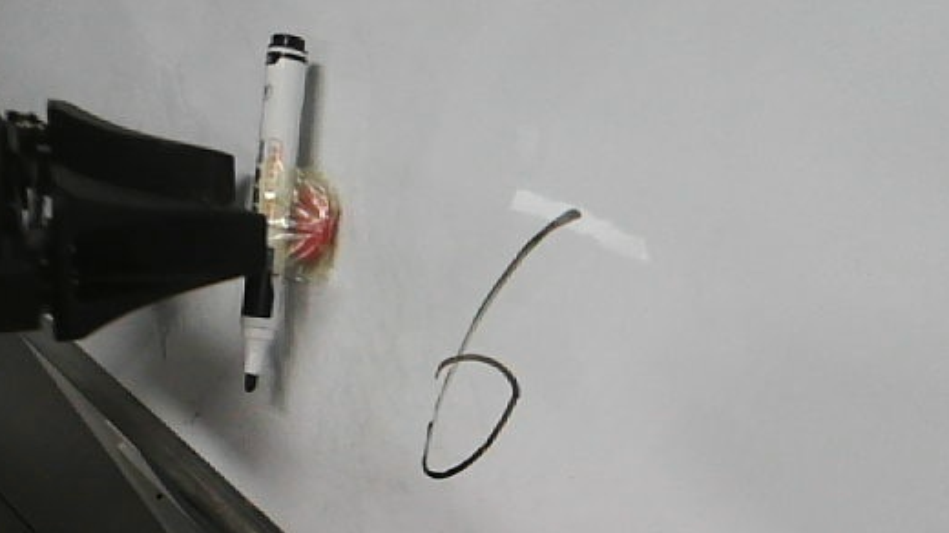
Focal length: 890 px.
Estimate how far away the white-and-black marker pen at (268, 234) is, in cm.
34.2
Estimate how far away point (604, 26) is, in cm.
27.1
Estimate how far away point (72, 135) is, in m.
0.295
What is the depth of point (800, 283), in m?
0.230
